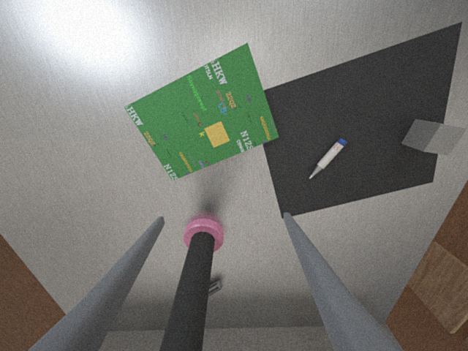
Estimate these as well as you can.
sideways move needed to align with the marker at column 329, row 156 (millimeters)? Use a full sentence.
I need to move sideways to line up with the marker at column 329, row 156, and the move is 176 millimeters right.

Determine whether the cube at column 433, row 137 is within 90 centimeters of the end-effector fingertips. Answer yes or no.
yes

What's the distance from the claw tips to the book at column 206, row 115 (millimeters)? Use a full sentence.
Measured at the fingertips, my distance to the book at column 206, row 115 is 218 millimeters.

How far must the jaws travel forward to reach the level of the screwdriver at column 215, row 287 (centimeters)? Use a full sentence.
Projected onto the approach axis, the distance from the fingertips to the screwdriver at column 215, row 287 comes to 22.7 centimeters.

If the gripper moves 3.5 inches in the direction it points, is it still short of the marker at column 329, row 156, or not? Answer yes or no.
yes

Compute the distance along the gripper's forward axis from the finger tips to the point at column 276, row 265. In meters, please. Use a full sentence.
In the gripper's forward direction, the gap from the tips to the point at column 276, row 265 measures 0.242 meters.

